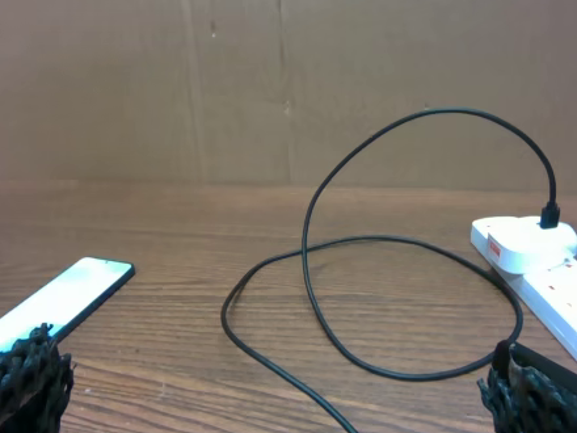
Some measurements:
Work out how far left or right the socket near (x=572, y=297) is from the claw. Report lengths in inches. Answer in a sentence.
The left/right gap between the gripper fingers and the socket near (x=572, y=297) measures 9.0 inches right.
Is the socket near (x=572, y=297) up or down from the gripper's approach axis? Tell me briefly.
Go down.
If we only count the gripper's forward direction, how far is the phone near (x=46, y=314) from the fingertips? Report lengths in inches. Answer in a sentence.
Ignoring sideways offset, the phone near (x=46, y=314) is ahead of the fingertips along the gripper's axis by 9.8 inches.
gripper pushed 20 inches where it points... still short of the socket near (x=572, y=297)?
Nope.
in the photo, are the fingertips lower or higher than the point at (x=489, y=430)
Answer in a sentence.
In the photo, the fingertips appear higher than the point at (x=489, y=430).
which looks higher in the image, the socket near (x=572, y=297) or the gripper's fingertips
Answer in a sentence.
The socket near (x=572, y=297) is higher in the image.
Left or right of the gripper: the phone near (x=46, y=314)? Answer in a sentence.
To center on the phone near (x=46, y=314), the arm must translate left.
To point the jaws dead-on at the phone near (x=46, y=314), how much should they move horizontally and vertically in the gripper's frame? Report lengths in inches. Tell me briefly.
Move the gripper 8.9 inches left and 7.5 inches down.
